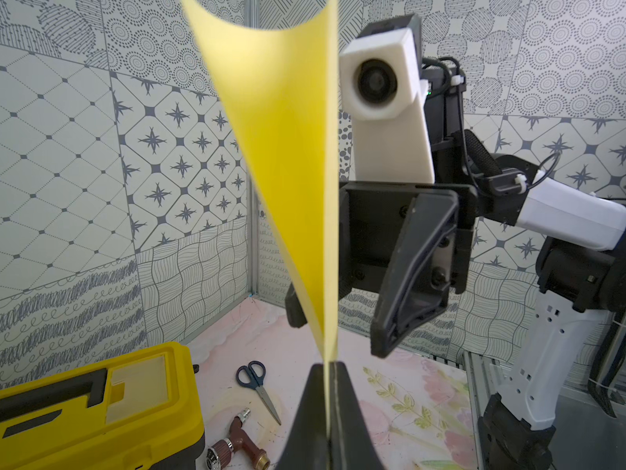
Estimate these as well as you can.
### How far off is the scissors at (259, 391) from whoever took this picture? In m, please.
0.609 metres

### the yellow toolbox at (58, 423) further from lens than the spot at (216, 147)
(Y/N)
N

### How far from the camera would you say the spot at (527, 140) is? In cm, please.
56.9 centimetres

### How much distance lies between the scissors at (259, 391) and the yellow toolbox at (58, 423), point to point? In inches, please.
13.5 inches

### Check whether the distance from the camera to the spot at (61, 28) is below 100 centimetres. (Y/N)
Y

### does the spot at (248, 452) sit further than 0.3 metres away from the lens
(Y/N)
Y

